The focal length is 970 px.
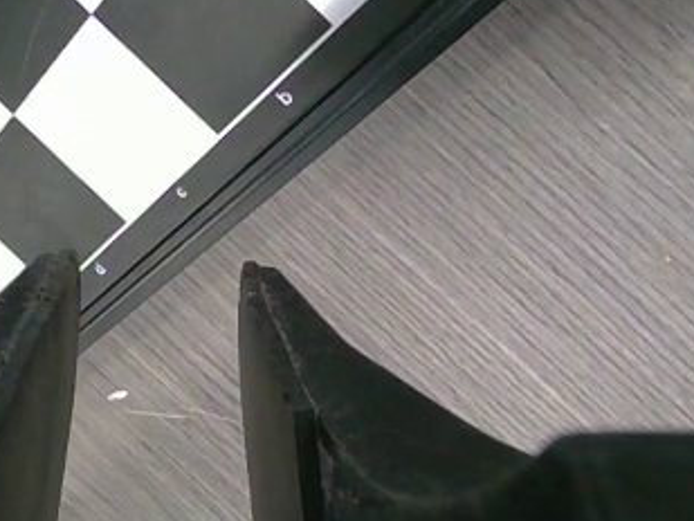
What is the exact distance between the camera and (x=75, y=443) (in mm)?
302

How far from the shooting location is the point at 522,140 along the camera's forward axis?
0.651 ft

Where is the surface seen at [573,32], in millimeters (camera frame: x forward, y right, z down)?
(183, 40, -42)

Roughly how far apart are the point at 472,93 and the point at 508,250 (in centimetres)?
3.7

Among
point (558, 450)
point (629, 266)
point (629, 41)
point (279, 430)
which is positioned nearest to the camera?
point (558, 450)

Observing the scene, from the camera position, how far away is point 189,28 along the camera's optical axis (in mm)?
181

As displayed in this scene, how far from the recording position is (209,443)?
0.918 ft

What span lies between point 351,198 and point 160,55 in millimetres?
55

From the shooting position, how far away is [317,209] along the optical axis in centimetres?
22.3

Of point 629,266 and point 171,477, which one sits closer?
point 629,266

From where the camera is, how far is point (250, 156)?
0.195 m

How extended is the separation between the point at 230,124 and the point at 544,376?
92mm

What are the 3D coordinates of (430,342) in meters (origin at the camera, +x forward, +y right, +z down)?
(0.235, 0.018, 0.018)

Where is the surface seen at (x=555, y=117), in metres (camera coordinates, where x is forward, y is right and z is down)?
(0.194, 0.039, -0.028)

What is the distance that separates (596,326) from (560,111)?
5.1cm

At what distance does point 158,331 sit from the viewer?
0.262m

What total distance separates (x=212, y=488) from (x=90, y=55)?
148 millimetres

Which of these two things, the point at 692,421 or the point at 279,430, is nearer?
the point at 279,430

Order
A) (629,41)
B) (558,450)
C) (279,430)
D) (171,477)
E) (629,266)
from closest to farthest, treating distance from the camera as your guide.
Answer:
(558,450)
(279,430)
(629,41)
(629,266)
(171,477)

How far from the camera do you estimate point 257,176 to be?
19.7 cm

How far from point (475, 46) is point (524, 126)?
19 mm

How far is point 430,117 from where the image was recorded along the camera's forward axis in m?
0.201

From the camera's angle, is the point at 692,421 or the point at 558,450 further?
the point at 692,421
